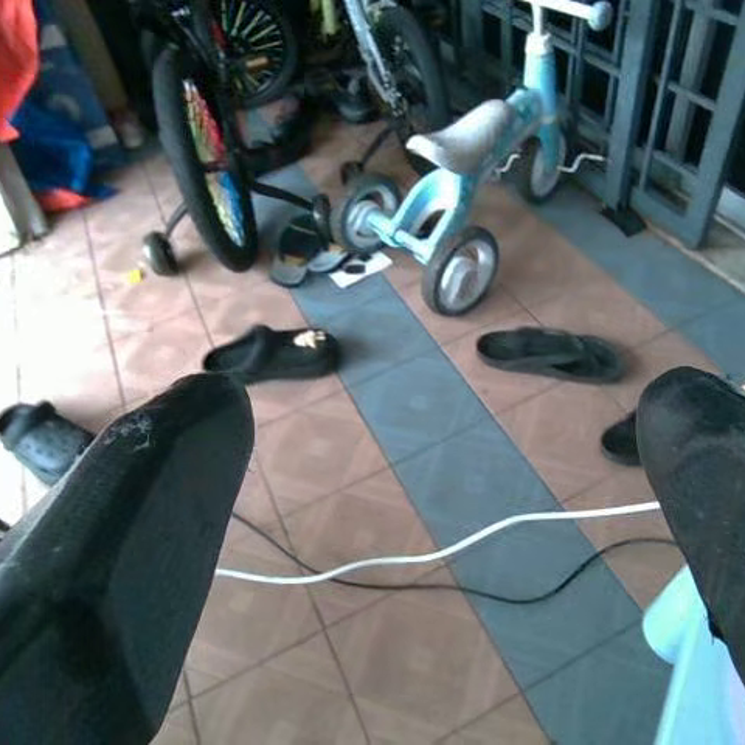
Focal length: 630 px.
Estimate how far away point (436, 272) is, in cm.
113.1
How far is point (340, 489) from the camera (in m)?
1.02
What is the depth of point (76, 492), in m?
0.06
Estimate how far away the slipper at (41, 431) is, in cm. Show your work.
Physical size ≈ 9.9 cm
Edges: (19, 460), (56, 414)
Apparent size = √((56 - 19)² + (460 - 414)²) = 59 px
Depth = focal length · physical size / apparent size = 630 · 9.9 / 59 = 105.7 cm
